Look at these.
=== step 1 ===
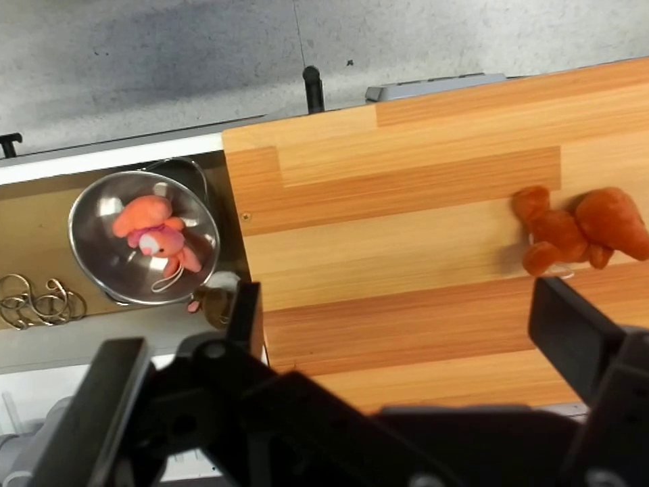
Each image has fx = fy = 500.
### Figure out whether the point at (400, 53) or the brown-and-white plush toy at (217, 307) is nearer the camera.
the brown-and-white plush toy at (217, 307)

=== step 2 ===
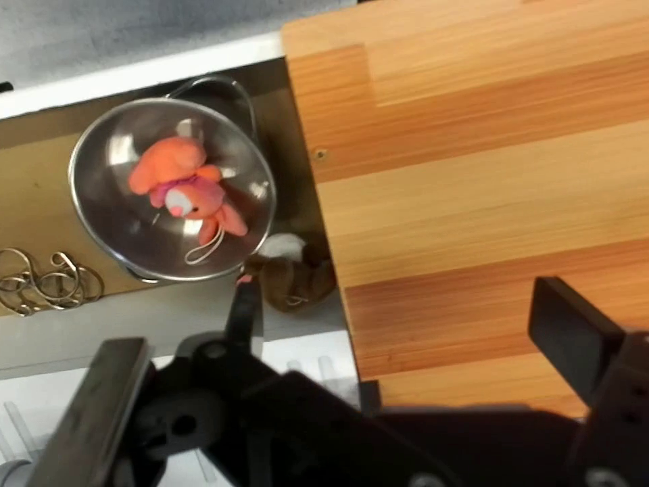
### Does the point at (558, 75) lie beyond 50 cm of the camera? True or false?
false

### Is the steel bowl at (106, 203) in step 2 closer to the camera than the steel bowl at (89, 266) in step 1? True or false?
true

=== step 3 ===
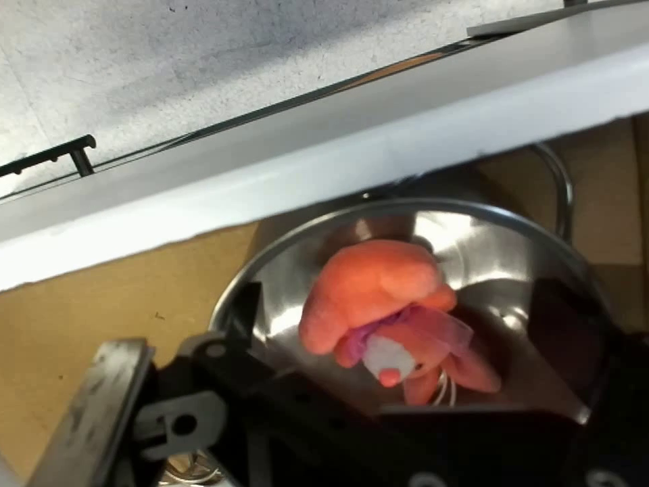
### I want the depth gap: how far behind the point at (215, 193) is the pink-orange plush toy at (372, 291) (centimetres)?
4.8 cm

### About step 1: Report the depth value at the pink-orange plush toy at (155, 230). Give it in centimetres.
41.9 cm

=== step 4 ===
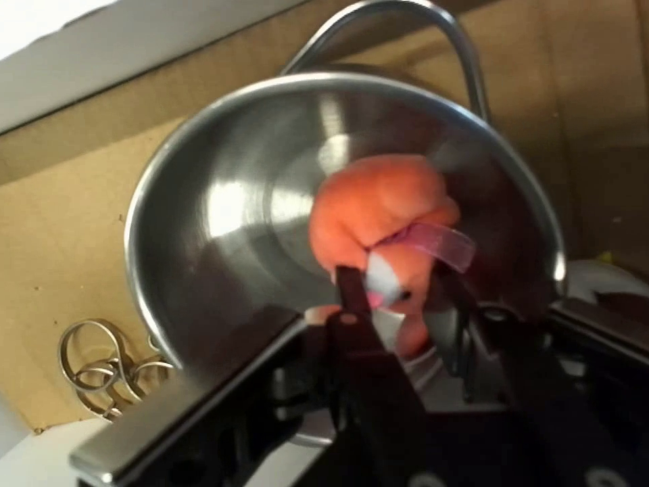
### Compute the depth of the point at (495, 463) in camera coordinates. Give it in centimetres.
8.1 cm

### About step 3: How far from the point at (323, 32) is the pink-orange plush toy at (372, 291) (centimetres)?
56.8 cm

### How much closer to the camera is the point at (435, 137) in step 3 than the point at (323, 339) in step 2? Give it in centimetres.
17.7 cm

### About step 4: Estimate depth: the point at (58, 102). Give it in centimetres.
18.5 cm

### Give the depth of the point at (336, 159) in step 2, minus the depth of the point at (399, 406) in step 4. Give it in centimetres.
15.8 cm

